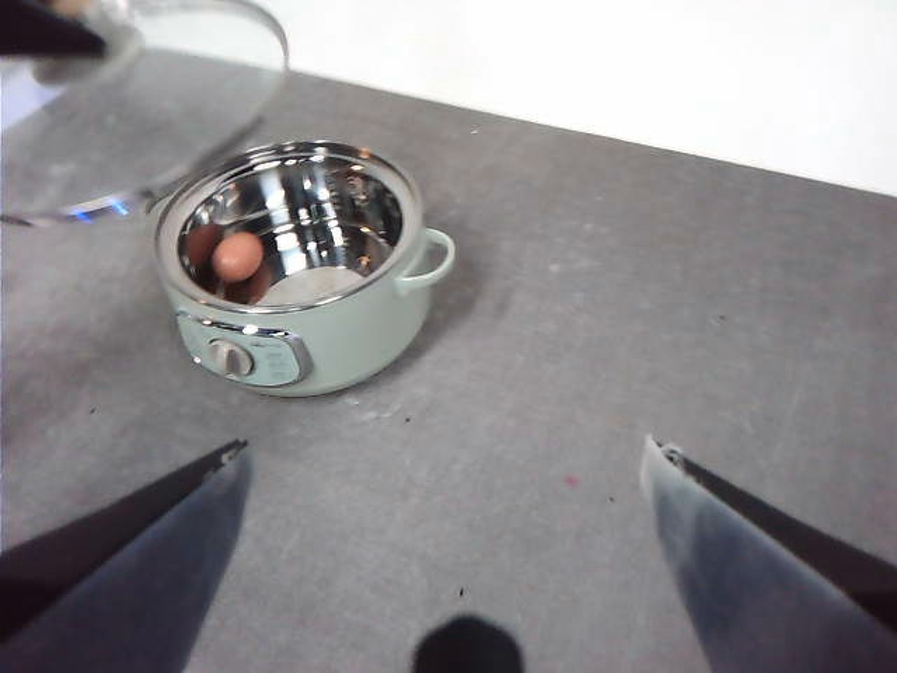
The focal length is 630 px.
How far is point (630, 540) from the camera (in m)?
0.510
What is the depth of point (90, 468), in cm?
55.8
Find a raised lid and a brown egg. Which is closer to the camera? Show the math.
Raised lid: pixel (140, 114), depth ≈ 91.0 cm
Brown egg: pixel (238, 253), depth ≈ 60.5 cm
Depths: 60.5 < 91.0
Closer: brown egg
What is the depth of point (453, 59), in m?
0.877
